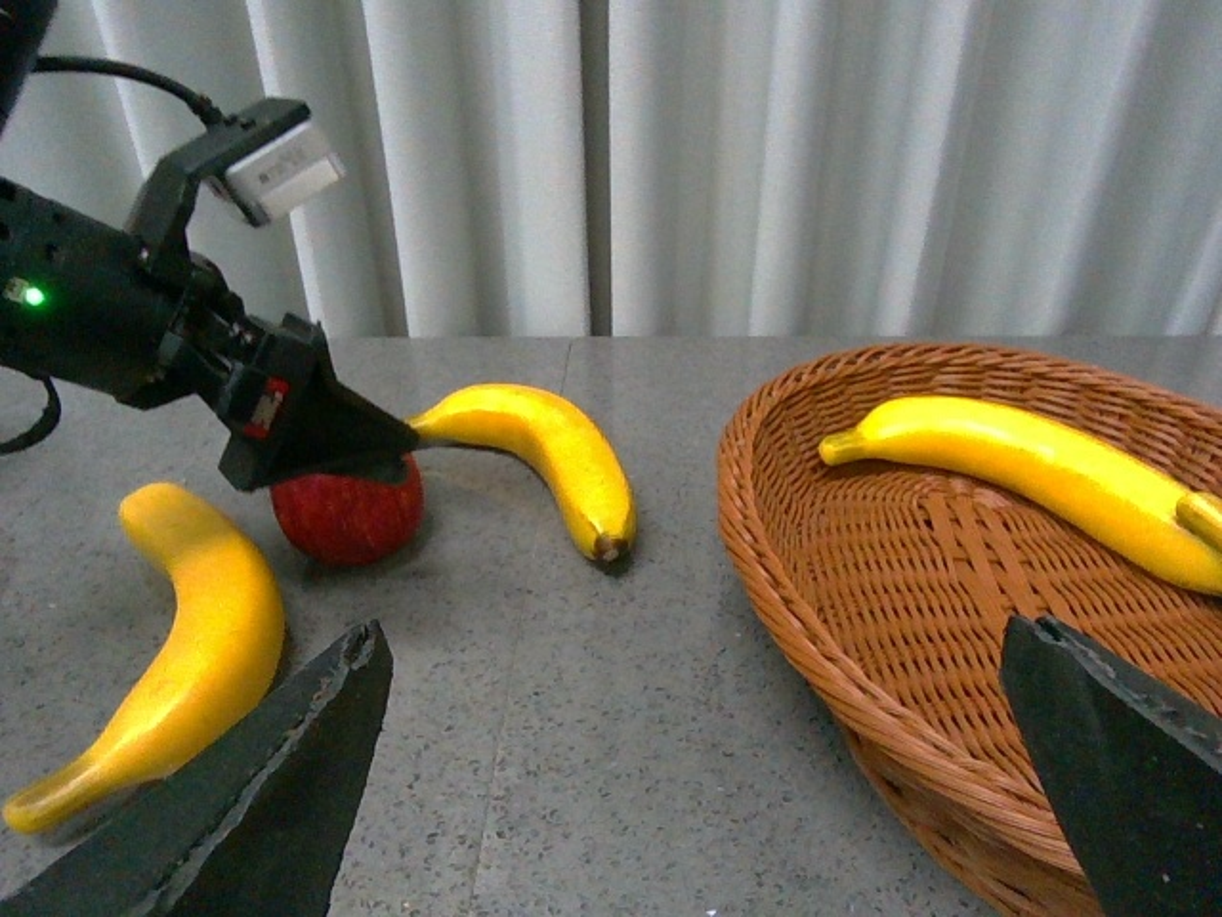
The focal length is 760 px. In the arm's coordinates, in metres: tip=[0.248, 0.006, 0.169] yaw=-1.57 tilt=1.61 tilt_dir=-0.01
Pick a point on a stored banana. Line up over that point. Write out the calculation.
Stored banana: pixel (1033, 469)
Going straight down, the gripper lands: below the image
Gap right in the image ~ 0.197 m
Gap up in the image ~ 0.251 m
Image right, in the arm's axes = (cos(yaw), sin(yaw)) = (cos(-1.57), sin(-1.57)) = (0.001, -1.000)
Image up, in the arm's axes = (-sin(yaw), cos(yaw)) = (1.000, 0.001)
Move = gap right * image right + gap up * image up = 0.197 * (0.001, -1.000) + 0.251 * (1.000, 0.001) = (0.251, -0.197) m
New position = tip + move = (0.248, 0.006) + (0.251, -0.197) = (0.499, -0.191) m
Distance to move = sqrt(0.251**2 + (-0.197)**2) = 0.319 m
Lined up before the move (within 0.02 m)? 0.319 >= 0.02, so no
